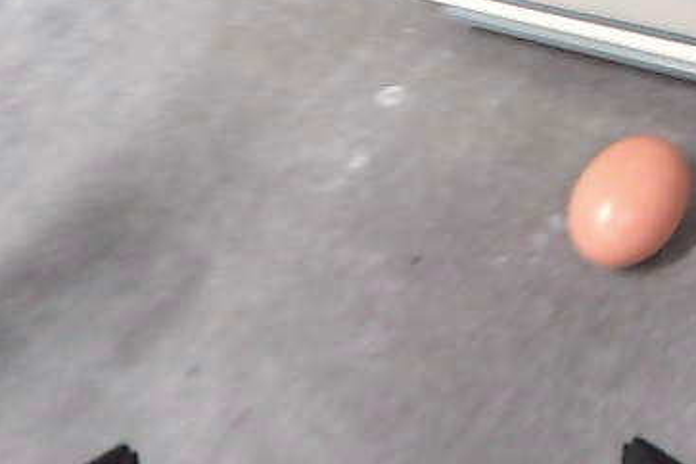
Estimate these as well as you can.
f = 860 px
The span of the egg from edge to edge is 4.5cm.
